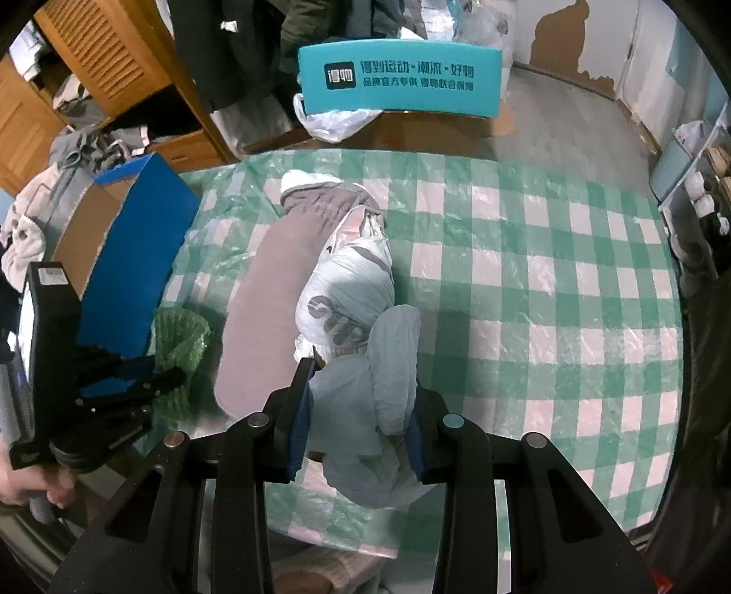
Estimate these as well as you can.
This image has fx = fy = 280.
The estimated depth of the surface at (489, 260) from the camera is 10.0 inches.
The estimated depth of the surface at (453, 306) from the camera is 9.7 inches.
The estimated depth of the surface at (436, 534) from the camera is 6.4 inches.
